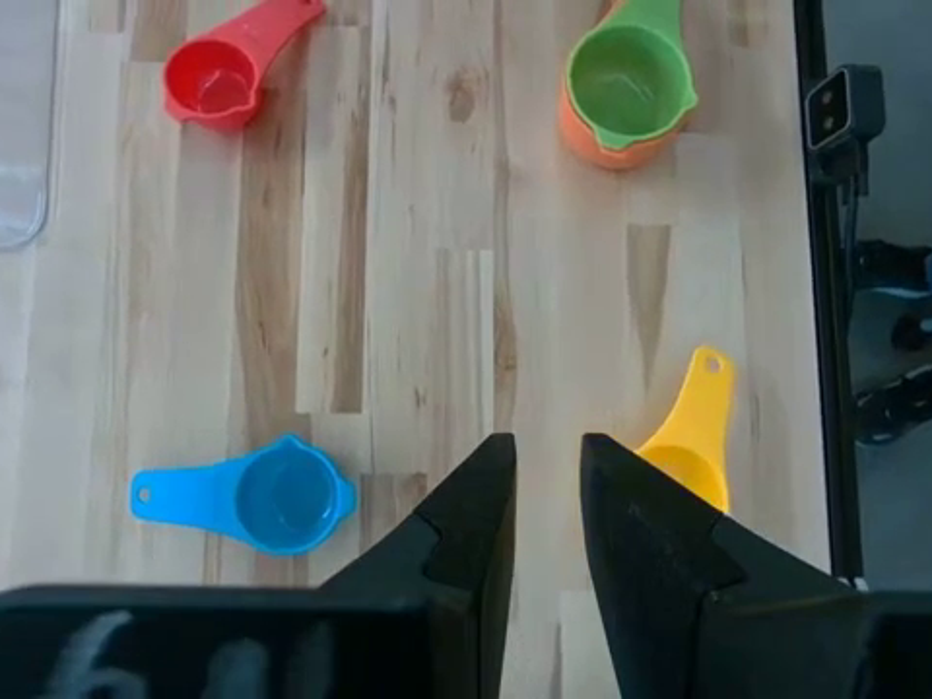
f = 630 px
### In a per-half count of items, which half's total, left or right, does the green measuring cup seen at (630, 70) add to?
right

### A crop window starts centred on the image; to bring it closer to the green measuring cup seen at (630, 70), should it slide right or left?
right

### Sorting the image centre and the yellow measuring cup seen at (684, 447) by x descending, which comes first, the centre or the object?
the object

